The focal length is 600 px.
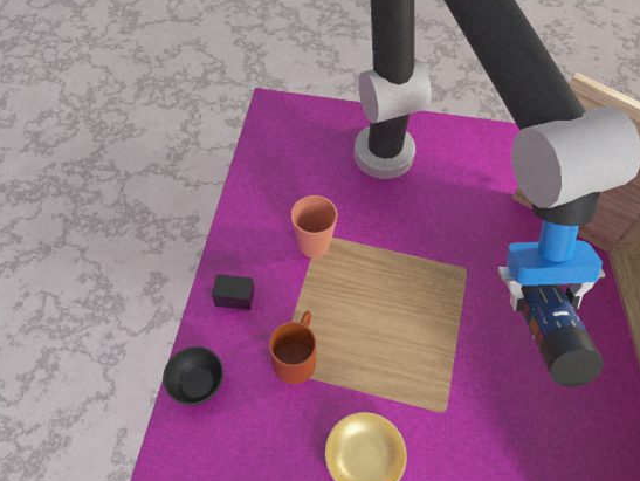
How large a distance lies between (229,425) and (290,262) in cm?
30.3

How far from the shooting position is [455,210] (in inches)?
45.57

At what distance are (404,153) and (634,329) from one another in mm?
517

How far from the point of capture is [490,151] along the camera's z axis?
123.4 cm

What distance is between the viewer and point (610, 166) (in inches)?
24.98

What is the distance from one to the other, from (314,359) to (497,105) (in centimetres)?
153.7

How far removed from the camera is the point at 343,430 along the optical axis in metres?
0.926

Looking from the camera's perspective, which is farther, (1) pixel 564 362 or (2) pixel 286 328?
(2) pixel 286 328

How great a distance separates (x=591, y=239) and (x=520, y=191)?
0.512ft

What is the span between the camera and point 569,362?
0.685 meters

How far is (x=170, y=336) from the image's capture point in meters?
1.687

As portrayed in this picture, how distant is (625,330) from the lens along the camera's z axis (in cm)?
103.3

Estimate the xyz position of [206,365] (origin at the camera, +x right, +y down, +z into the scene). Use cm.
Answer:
(-18.5, 20.4, 98.3)

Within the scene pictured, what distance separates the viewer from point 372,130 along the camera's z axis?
44.62 inches

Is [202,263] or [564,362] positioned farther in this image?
[202,263]

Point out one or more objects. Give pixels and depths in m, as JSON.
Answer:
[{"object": "box", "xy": [233, 291], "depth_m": 1.010}, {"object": "bottle", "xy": [561, 336], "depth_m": 0.698}, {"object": "cup", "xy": [314, 220], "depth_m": 1.094}, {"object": "bowl", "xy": [193, 376], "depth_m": 0.978}]

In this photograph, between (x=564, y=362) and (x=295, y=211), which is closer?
(x=564, y=362)

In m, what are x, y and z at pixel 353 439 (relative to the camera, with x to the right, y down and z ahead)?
(0.052, 0.307, 0.930)
